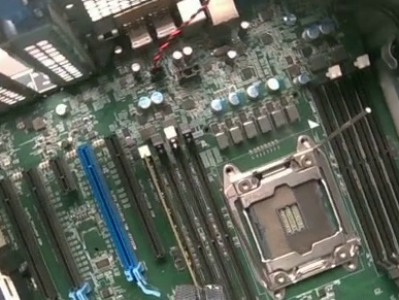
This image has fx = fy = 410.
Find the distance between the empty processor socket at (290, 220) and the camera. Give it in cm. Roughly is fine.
29 cm.
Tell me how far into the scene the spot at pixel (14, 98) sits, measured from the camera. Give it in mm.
258 mm.
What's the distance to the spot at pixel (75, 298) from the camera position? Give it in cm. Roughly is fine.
27 cm.
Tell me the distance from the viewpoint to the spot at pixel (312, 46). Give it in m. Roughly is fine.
0.30 m.
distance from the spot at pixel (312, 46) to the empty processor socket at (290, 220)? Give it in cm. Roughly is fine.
12 cm.
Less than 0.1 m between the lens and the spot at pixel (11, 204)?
No.
